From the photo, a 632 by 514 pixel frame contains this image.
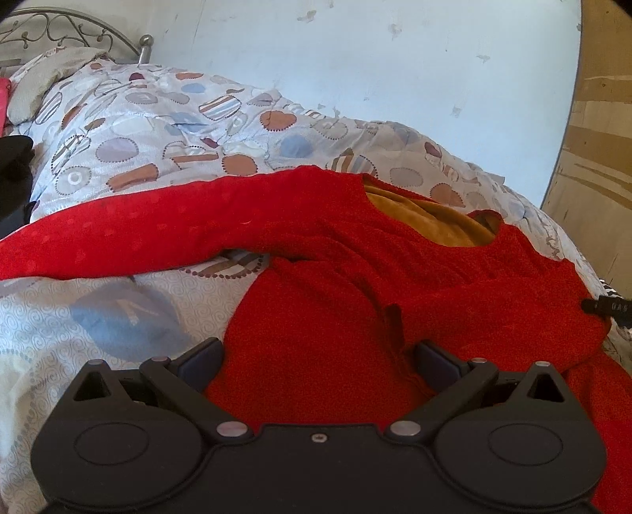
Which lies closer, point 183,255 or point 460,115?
point 183,255

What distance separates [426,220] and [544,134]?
1.39 meters

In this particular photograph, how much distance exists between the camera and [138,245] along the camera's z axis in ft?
0.55

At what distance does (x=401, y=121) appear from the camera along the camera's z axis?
1180mm

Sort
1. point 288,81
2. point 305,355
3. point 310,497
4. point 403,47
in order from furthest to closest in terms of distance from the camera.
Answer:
point 288,81 > point 403,47 > point 305,355 > point 310,497

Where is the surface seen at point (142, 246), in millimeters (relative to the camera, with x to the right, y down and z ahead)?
(-117, -18, 170)

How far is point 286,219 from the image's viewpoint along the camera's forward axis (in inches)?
8.49

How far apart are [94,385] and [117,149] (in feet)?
1.10

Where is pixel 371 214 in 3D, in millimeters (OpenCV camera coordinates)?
(47, -54, 269)

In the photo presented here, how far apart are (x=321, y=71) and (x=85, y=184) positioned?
4.077 ft

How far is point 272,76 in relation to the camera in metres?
1.17

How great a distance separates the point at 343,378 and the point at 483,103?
1.45m

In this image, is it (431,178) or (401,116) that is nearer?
(431,178)

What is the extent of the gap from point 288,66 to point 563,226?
1467mm

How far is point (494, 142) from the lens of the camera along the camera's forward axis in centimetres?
112.2

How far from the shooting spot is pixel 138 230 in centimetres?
18.0

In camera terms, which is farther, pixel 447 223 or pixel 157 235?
pixel 447 223

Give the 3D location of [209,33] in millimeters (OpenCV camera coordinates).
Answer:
(-573, -1246, 1071)

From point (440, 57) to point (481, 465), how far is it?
1.49m

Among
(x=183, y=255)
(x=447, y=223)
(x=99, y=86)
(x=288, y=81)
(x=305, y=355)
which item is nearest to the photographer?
(x=305, y=355)

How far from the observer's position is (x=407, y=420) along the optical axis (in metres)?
0.06

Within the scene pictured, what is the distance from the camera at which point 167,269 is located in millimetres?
170

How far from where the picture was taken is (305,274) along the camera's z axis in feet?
0.59
